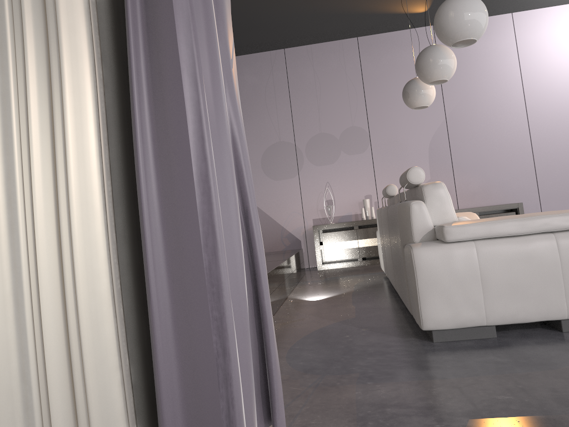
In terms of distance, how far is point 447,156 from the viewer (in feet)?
21.0

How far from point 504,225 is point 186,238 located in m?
1.81

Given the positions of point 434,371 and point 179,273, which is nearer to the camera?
point 179,273

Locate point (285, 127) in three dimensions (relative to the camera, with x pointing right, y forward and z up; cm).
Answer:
(1, 669, 84)

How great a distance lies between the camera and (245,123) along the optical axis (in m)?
6.76

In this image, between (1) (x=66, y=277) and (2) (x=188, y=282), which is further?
(2) (x=188, y=282)

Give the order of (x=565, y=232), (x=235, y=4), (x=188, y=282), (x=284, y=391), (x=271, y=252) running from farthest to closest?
(x=271, y=252) → (x=235, y=4) → (x=565, y=232) → (x=284, y=391) → (x=188, y=282)

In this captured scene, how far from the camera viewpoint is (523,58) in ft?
20.8

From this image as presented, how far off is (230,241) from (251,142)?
5.77 metres

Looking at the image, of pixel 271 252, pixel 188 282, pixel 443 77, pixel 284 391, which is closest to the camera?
pixel 188 282

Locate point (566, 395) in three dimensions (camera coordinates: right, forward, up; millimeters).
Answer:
(873, 1524, -637)

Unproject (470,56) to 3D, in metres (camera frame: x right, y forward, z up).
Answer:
(2.43, 6.42, 1.73)

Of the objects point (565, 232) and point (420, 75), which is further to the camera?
point (420, 75)

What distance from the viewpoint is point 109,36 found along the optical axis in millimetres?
1010

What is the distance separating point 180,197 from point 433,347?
1.73 meters

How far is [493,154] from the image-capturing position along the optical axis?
632cm

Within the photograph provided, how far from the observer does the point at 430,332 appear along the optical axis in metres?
2.32

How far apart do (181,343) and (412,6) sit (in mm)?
5796

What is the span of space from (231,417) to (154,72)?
0.64 metres

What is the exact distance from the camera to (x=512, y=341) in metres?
2.15

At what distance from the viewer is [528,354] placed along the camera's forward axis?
196 cm

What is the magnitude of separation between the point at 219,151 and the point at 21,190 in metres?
0.45

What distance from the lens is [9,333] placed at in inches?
24.6
